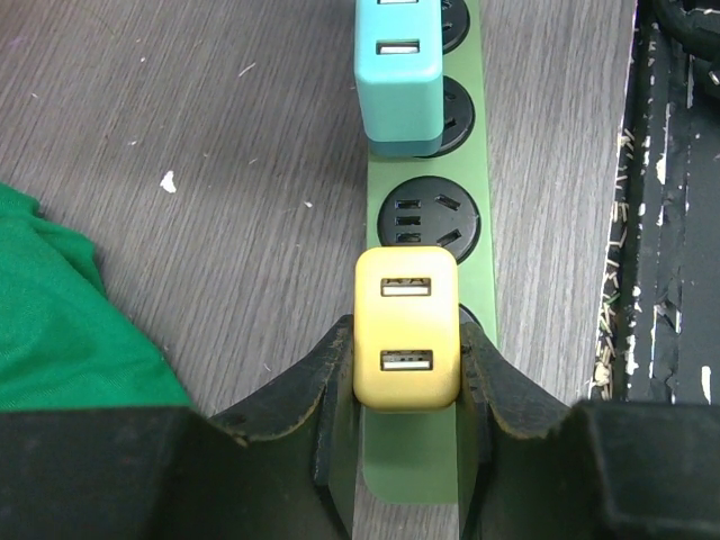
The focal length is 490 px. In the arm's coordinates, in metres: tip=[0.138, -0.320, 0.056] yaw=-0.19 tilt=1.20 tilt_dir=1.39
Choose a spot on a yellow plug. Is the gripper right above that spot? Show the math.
Yellow plug: at (405, 276)
Spot straight below the gripper: (405, 331)
Error right in the image ≈ 0.002 m
Error up in the image ≈ 0.007 m
Image right, in the arm's axes = (cos(yaw), sin(yaw)) = (cos(-0.19), sin(-0.19)) = (0.982, -0.189)
Image up, in the arm's axes = (-sin(yaw), cos(yaw)) = (0.189, 0.982)
Move = error right × image right + error up × image up = 0.002 × (0.982, -0.189) + 0.007 × (0.189, 0.982) = (0.003, 0.006) m
Goal = tip + move = (0.138, -0.320) + (0.003, 0.006) = (0.141, -0.314) m
Distance to move = √(0.003² + 0.006²) = 0.007 m
Lined up (within 0.02 m)? 0.007 < 0.02, so yes
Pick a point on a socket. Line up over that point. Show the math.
Socket: at (429, 216)
Spot straight below the gripper: (405, 331)
Error right in the image ≈ 0.008 m
Error up in the image ≈ 0.043 m
Image right, in the arm's axes = (cos(yaw), sin(yaw)) = (cos(-0.19), sin(-0.19)) = (0.982, -0.189)
Image up, in the arm's axes = (-sin(yaw), cos(yaw)) = (0.189, 0.982)
Move = error right × image right + error up × image up = 0.008 × (0.982, -0.189) + 0.043 × (0.189, 0.982) = (0.016, 0.041) m
Goal = tip + move = (0.138, -0.320) + (0.016, 0.041) = (0.154, -0.279) m
Distance to move = √(0.016² + 0.041²) = 0.044 m
Lined up to begin with (within 0.02 m)? 0.044 ≥ 0.02, so no
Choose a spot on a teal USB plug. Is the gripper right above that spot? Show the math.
Teal USB plug: at (398, 28)
Spot straight below the gripper: (405, 331)
Error right in the image ≈ 0.000 m
Error up in the image ≈ 0.080 m
Image right, in the arm's axes = (cos(yaw), sin(yaw)) = (cos(-0.19), sin(-0.19)) = (0.982, -0.189)
Image up, in the arm's axes = (-sin(yaw), cos(yaw)) = (0.189, 0.982)
Move = error right × image right + error up × image up = 0.000 × (0.982, -0.189) + 0.080 × (0.189, 0.982) = (0.015, 0.079) m
Goal = tip + move = (0.138, -0.320) + (0.015, 0.079) = (0.153, -0.241) m
Distance to move = √(0.015² + 0.079²) = 0.080 m
Lined up (within 0.02 m)? 0.080 ≥ 0.02, so no
